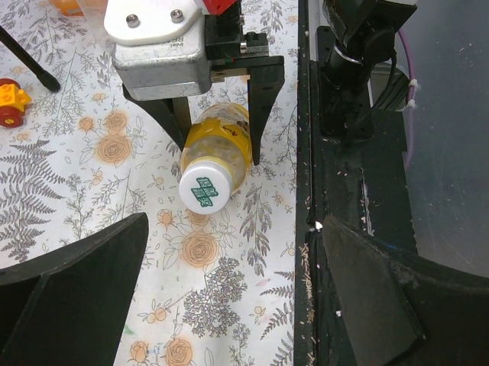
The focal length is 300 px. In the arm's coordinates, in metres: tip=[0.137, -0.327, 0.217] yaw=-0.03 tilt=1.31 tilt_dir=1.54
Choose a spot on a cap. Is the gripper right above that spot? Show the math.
Cap: at (205, 188)
Spot straight below the gripper: (231, 277)
Offset right in the picture ≈ -0.017 m
Offset up in the picture ≈ 0.023 m
Picture right, in the arm's axes = (cos(yaw), sin(yaw)) = (cos(-0.03), sin(-0.03)) = (1.000, -0.030)
Picture up, in the arm's axes = (-sin(yaw), cos(yaw)) = (0.030, 1.000)
Move = offset right * picture right + offset up * picture up = -0.017 * (1.000, -0.030) + 0.023 * (0.030, 1.000) = (-0.016, 0.024) m
Target = tip + move = (0.137, -0.327) + (-0.016, 0.024) = (0.121, -0.303) m
Length of the move = sqrt((-0.016)^2 + 0.024^2) = 0.029 m
Lined up (within 0.02 m)? 0.029 >= 0.02, so no
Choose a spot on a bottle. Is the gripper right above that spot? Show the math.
Bottle: at (218, 130)
Spot straight below the gripper: (231, 277)
Offset right in the picture ≈ -0.013 m
Offset up in the picture ≈ 0.083 m
Picture right, in the arm's axes = (cos(yaw), sin(yaw)) = (cos(-0.03), sin(-0.03)) = (1.000, -0.030)
Picture up, in the arm's axes = (-sin(yaw), cos(yaw)) = (0.030, 1.000)
Move = offset right * picture right + offset up * picture up = -0.013 * (1.000, -0.030) + 0.083 * (0.030, 1.000) = (-0.011, 0.083) m
Target = tip + move = (0.137, -0.327) + (-0.011, 0.083) = (0.126, -0.244) m
Length of the move = sqrt((-0.011)^2 + 0.083^2) = 0.084 m
Lined up (within 0.02 m)? 0.084 >= 0.02, so no
